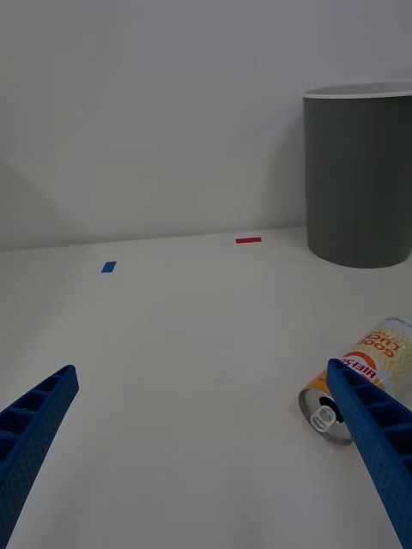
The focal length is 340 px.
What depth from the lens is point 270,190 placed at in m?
0.609

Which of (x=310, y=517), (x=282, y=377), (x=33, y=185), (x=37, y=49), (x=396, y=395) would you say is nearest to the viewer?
(x=310, y=517)

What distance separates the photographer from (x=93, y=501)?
242 mm

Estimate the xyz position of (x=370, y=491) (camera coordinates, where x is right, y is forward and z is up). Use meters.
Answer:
(0.116, 0.235, -0.152)

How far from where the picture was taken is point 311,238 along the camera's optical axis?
1.769 ft

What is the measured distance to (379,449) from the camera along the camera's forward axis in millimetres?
95

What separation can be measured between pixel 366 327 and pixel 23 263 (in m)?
0.569

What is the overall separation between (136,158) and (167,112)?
3.64 inches

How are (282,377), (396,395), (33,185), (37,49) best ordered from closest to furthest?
1. (396,395)
2. (282,377)
3. (37,49)
4. (33,185)

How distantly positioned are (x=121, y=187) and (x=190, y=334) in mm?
337

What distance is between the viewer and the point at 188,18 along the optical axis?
479 mm

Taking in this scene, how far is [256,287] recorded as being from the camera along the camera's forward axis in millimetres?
474

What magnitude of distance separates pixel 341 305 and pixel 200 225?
31.5 cm

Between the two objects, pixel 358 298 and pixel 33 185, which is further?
pixel 33 185

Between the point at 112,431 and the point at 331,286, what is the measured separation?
327 millimetres

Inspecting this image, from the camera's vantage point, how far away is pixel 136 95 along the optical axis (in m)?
0.530

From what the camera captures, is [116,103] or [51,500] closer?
[51,500]

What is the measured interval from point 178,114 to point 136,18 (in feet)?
0.451

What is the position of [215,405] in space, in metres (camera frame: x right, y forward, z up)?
(0.010, 0.308, -0.118)

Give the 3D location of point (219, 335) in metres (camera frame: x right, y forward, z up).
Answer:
(0.017, 0.393, -0.069)

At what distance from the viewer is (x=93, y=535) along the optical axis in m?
0.224

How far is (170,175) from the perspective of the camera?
1.952 feet

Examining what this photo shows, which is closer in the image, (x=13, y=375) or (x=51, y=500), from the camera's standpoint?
(x=51, y=500)
